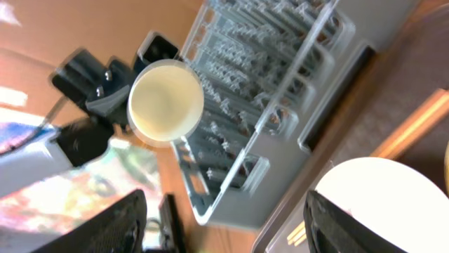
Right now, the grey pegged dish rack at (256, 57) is 43 centimetres from the gripper tips.
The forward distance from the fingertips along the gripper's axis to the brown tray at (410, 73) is 17 centimetres.
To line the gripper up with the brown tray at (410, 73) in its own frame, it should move 20 centimetres right and 2 centimetres up.
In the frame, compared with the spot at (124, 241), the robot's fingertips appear higher.
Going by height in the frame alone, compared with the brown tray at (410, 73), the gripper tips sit lower.
